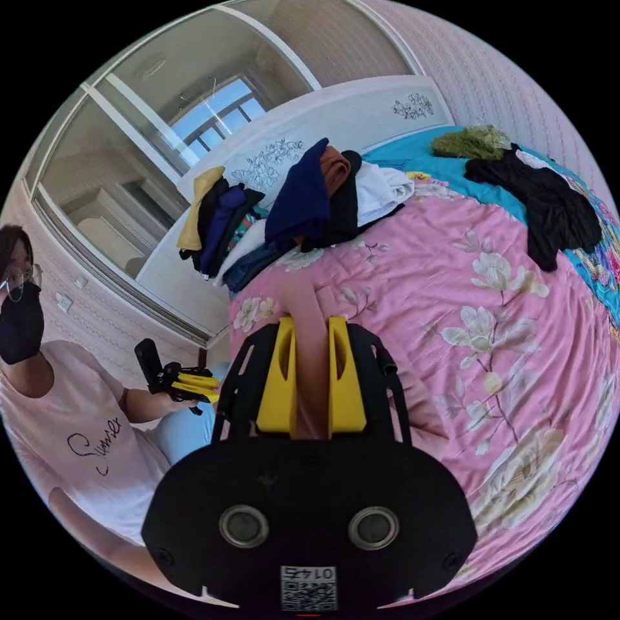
Of point (197, 228) and point (440, 235), which one is farther from the camera? Answer: Point (197, 228)
what depth is point (207, 414) at Answer: 388 millimeters
How far does the camera sit from point (258, 252)? Answer: 530 millimeters
Tell me how far it is between point (197, 228) and point (361, 251). Answer: 456 millimeters
How far is point (258, 252) from point (241, 208)? Answer: 143 millimeters
